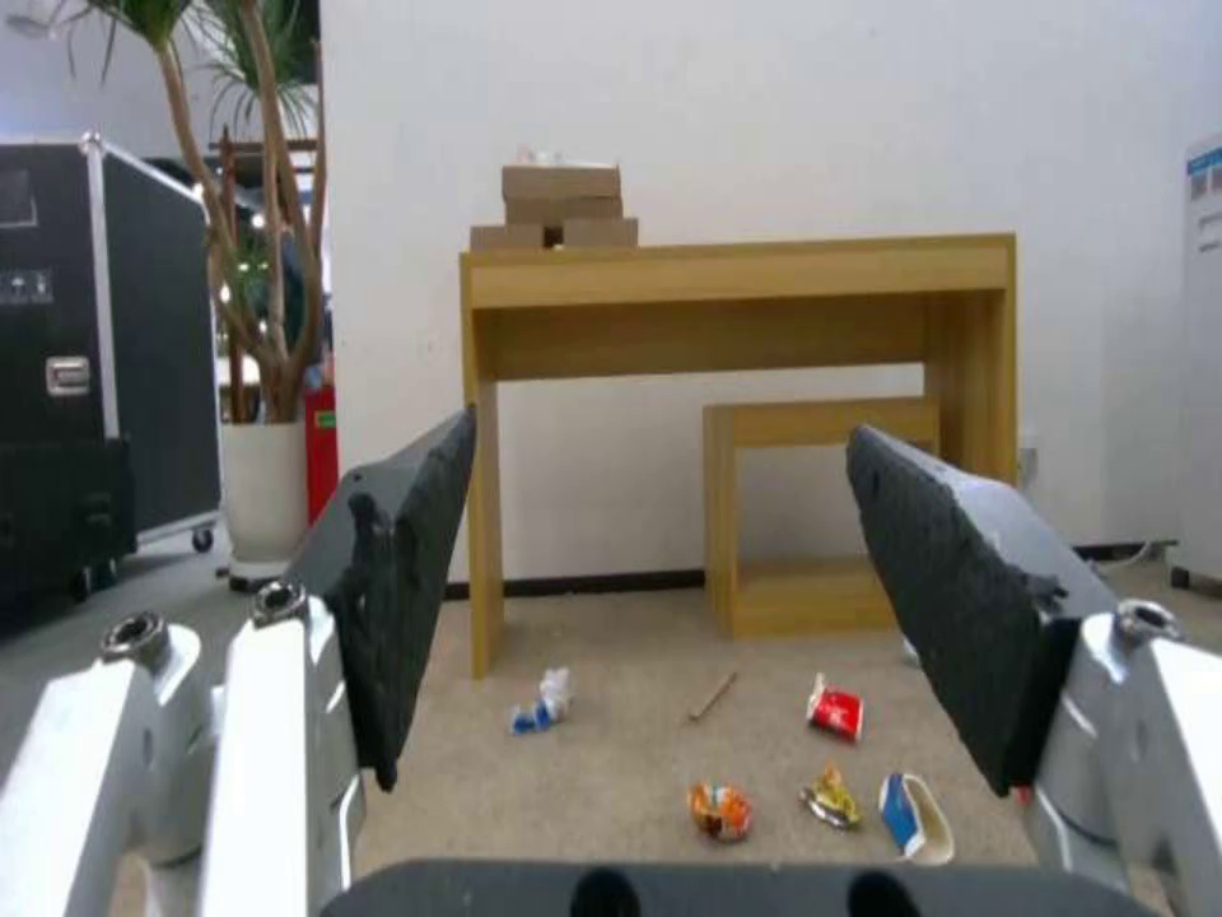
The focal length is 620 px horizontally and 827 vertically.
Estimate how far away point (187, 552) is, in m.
2.92
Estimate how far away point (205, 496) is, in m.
2.85
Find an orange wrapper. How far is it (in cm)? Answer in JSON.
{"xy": [719, 811], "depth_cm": 89.7}
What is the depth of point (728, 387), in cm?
210.2
